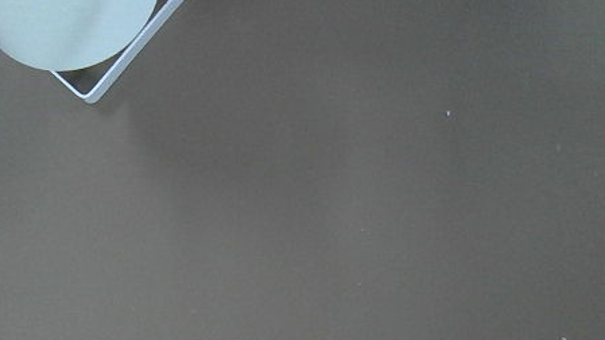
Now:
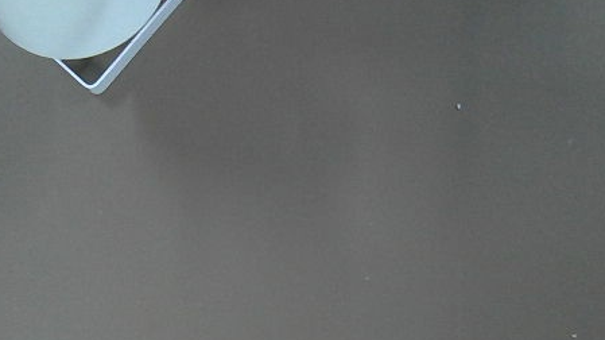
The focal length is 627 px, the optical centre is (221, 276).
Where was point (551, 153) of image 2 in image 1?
[540, 158]
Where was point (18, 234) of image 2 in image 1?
[13, 241]
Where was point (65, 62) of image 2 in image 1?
[59, 73]
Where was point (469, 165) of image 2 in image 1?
[459, 171]
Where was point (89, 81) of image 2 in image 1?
[83, 91]
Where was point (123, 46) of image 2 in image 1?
[116, 57]
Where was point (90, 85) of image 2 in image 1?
[84, 95]
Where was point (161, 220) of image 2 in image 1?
[155, 227]
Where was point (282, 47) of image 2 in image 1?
[273, 56]
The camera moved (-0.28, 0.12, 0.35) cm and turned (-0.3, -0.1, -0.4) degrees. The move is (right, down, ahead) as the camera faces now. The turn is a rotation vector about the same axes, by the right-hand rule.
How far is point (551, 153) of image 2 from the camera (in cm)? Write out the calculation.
In image 1: (540, 158)
Lens distortion: small
With the camera's turn undone = (540, 158) rotated by (0.3, 0.1, 0.4) degrees = (543, 157)
Parallax in x = 543 - 551 = -8 px, too small to triangulate
Depth ≈ 31.7 cm
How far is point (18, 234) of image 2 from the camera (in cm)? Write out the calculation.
In image 1: (13, 241)
Lens distortion: small
With the camera's turn undone = (13, 241) rotated by (0.3, 0.1, 0.4) degrees = (14, 236)
Parallax in x = 14 - 18 = -4 px, too small to triangulate
Depth ≈ 33.3 cm
